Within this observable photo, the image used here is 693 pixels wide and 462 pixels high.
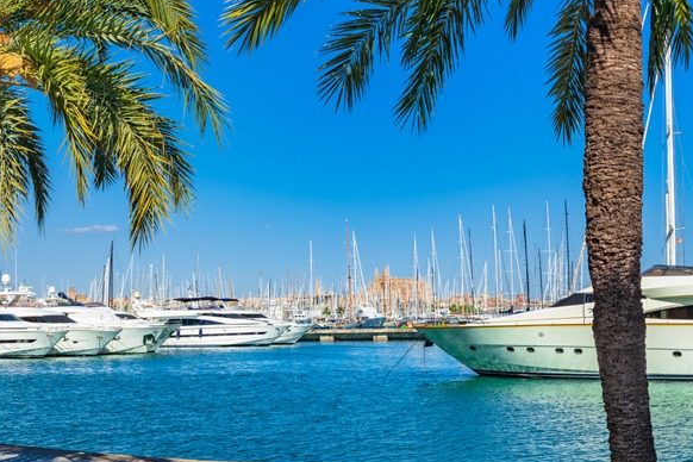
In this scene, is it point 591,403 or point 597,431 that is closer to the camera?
point 597,431

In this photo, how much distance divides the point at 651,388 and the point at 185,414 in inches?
590

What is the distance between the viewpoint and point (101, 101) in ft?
28.0

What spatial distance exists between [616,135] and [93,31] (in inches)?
212

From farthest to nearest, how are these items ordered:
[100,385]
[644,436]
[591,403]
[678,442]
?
1. [100,385]
2. [591,403]
3. [678,442]
4. [644,436]

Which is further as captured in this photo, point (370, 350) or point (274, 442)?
point (370, 350)

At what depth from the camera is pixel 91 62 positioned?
8805 millimetres

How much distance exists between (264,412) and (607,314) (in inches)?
912

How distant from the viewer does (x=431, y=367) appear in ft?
154

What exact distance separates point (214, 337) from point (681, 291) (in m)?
45.9

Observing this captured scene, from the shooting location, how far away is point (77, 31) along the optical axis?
28.7 feet

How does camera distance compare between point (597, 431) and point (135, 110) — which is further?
point (597, 431)

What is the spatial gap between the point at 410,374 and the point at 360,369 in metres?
4.96

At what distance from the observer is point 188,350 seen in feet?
219

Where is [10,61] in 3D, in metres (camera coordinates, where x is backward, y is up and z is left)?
(-8.53, 1.64, 3.25)

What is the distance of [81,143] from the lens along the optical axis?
8211mm

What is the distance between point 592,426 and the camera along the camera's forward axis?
2248 cm

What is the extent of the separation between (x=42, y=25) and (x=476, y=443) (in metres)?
15.4

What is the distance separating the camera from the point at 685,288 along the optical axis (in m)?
27.5

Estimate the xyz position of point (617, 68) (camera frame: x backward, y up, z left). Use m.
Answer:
(-5.80, 1.07, -1.78)

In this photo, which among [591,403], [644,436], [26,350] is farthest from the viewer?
[26,350]

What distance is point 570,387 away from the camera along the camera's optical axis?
3016 centimetres

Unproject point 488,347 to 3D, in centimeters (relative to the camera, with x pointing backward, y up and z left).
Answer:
(-3231, -425, -521)
